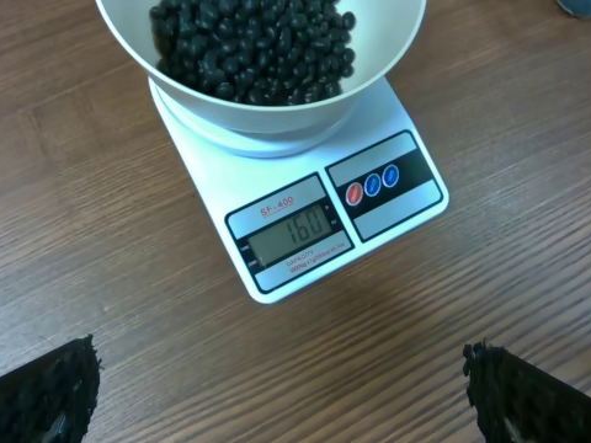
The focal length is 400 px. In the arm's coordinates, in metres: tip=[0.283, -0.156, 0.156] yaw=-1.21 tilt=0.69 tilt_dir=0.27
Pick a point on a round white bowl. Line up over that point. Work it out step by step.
Round white bowl: pixel (388, 17)
Going straight down, the gripper lands at: (269, 334)
Offset right in the picture ≈ 0.063 m
Offset up in the picture ≈ 0.184 m
Picture right, in the arm's axes = (cos(yaw), sin(yaw)) = (cos(-1.21), sin(-1.21)) = (0.353, -0.936)
Picture up, in the arm's axes = (-sin(yaw), cos(yaw)) = (0.936, 0.353)
Move = offset right × picture right + offset up × picture up = 0.063 × (0.353, -0.936) + 0.184 × (0.936, 0.353) = (0.194, 0.006) m
New position = tip + move = (0.283, -0.156) + (0.194, 0.006) = (0.477, -0.150) m
Length of the move = √(0.194² + 0.006²) = 0.194 m
Lined up before the move (within 0.02 m)? 0.194 ≥ 0.02, so no
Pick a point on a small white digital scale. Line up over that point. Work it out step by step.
Small white digital scale: pixel (307, 208)
Going straight down, the gripper lands at: (269, 334)
Offset right in the picture ≈ 0.021 m
Offset up in the picture ≈ 0.080 m
Picture right, in the arm's axes = (cos(yaw), sin(yaw)) = (cos(-1.21), sin(-1.21)) = (0.353, -0.936)
Picture up, in the arm's axes = (-sin(yaw), cos(yaw)) = (0.936, 0.353)
Move = offset right × picture right + offset up × picture up = 0.021 × (0.353, -0.936) + 0.080 × (0.936, 0.353) = (0.082, 0.009) m
New position = tip + move = (0.283, -0.156) + (0.082, 0.009) = (0.365, -0.147) m
Length of the move = √(0.082² + 0.009²) = 0.082 m
Lined up before the move (within 0.02 m)? 0.082 ≥ 0.02, so no
